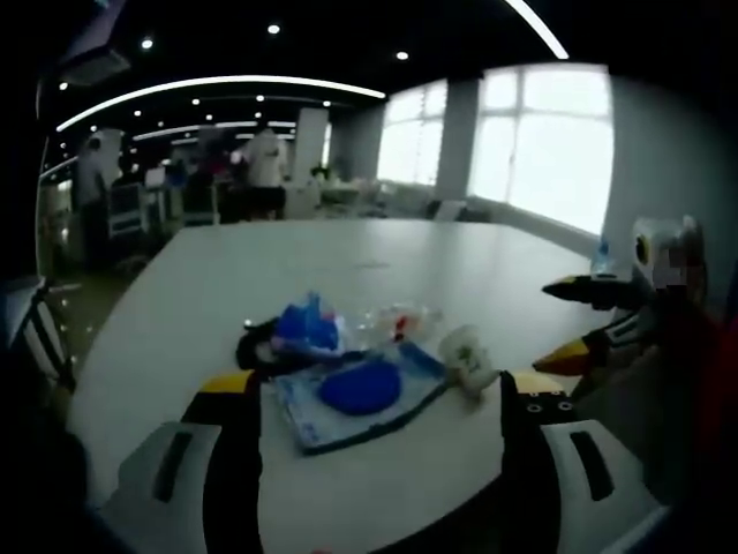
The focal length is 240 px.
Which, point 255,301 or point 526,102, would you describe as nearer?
point 255,301

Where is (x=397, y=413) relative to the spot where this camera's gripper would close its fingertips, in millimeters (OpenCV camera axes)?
(23, 110, 119)

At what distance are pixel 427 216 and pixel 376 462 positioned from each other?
2773 mm

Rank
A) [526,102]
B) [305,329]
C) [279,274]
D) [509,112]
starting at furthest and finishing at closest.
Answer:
[509,112], [526,102], [279,274], [305,329]

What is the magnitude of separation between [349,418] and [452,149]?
343.8 cm

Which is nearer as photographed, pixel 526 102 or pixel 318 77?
pixel 526 102

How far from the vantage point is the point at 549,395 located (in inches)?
2.88

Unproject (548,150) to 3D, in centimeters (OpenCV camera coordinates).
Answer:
(173.9, -123.8, 184.3)

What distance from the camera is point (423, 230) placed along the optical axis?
4.081 ft

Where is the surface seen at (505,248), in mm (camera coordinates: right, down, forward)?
(637, -113, 1113)

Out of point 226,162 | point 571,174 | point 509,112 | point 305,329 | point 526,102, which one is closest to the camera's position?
point 305,329

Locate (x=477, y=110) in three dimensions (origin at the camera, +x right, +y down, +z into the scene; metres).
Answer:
(1.267, -2.059, 2.454)

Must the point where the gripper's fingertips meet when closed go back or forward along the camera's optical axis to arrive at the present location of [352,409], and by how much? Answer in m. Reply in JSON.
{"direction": "forward", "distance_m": 0.119}

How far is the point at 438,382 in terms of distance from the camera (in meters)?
0.290

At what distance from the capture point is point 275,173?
98.32 inches

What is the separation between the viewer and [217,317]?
1.210 ft

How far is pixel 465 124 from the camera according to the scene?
2.680 meters

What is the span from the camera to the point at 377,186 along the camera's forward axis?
2913mm

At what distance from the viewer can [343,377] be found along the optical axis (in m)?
0.289

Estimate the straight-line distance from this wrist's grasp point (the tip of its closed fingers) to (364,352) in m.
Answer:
0.231

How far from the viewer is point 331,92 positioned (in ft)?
14.230

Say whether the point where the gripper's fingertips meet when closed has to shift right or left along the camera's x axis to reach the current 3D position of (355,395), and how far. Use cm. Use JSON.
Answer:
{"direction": "left", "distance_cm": 2.5}

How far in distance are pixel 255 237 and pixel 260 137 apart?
6.691ft

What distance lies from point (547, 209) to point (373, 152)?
3735 millimetres

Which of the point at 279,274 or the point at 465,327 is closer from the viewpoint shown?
the point at 465,327

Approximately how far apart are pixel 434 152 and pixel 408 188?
1121mm

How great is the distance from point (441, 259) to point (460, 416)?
61.5 centimetres
